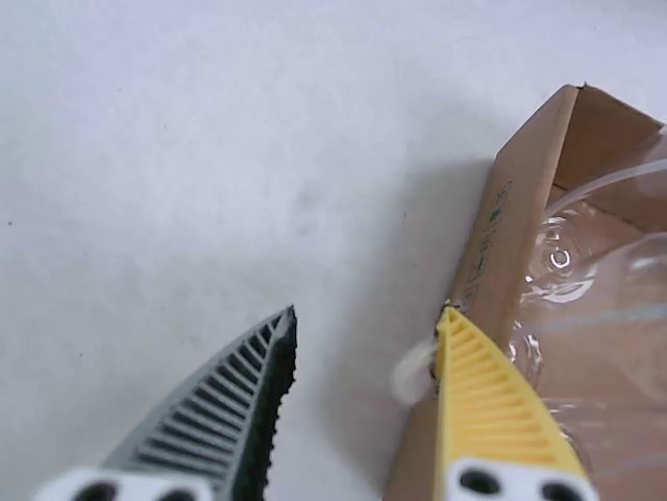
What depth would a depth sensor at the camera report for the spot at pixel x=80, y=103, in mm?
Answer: 196 millimeters
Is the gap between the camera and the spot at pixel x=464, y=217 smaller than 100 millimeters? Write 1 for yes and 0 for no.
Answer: 0
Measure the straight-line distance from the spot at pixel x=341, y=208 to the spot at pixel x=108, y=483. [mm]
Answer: 141 millimeters
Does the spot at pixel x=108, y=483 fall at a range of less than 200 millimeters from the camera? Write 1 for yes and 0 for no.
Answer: 1
